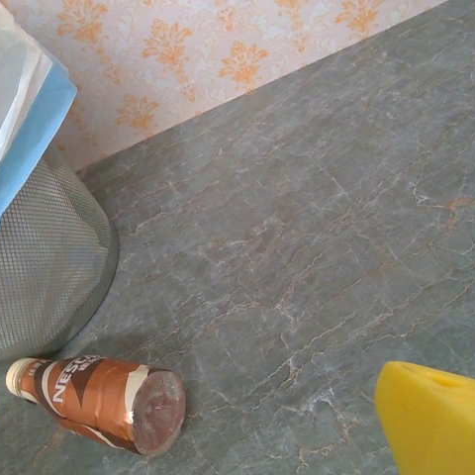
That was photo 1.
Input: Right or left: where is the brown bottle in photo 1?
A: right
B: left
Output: B
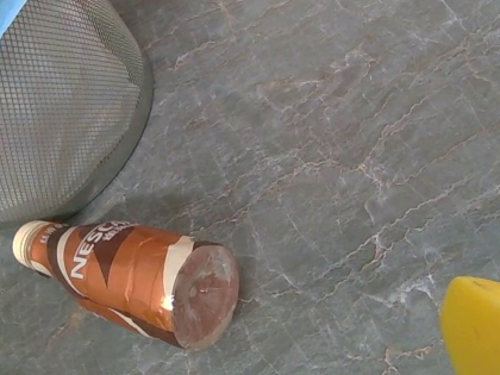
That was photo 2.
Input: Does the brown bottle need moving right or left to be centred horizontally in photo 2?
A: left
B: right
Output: B
